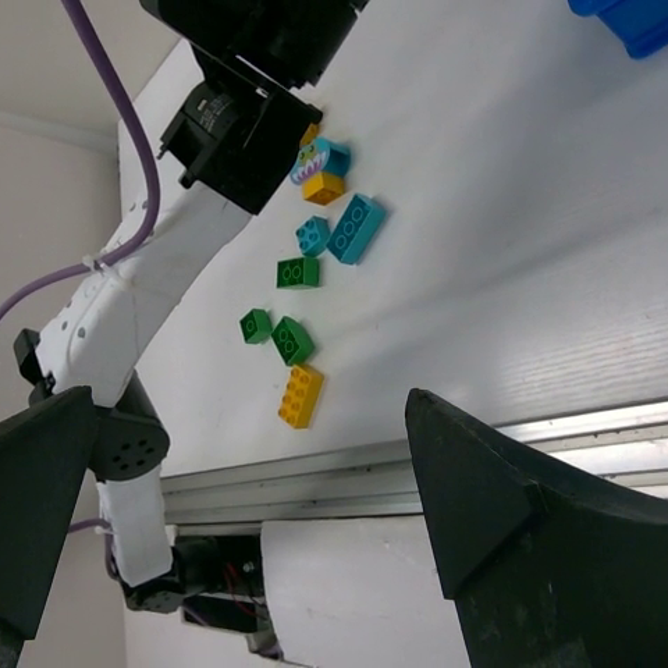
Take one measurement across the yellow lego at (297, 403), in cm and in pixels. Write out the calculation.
Real size ≈ 6.8 cm
Edges: (290, 426), (310, 367)
Size in pixels = √((310 − 290)² + (426 − 367)²) = 62 px
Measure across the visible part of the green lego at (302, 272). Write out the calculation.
Real size ≈ 4.9 cm
Edges: (277, 272), (319, 272)
Size in pixels = 319 − 277 = 42 px
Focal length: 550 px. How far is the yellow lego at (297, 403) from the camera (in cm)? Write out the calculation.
Distance = focal length × real size / size in pixels = 550 × 6.8 / 62 = 60.3 cm
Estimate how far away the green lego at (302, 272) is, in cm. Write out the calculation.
Distance = focal length × real size / size in pixels = 550 × 4.9 / 42 = 64.2 cm
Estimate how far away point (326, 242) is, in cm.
56.3
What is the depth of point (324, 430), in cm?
57.9
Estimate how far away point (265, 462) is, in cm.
65.5
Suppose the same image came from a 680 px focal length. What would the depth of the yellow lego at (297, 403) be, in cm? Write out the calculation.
Distance = focal length × real size / size in pixels = 680 × 6.8 / 62 = 74.6 cm
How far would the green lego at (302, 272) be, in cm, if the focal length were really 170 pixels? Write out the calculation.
Distance = focal length × real size / size in pixels = 170 × 4.9 / 42 = 19.8 cm
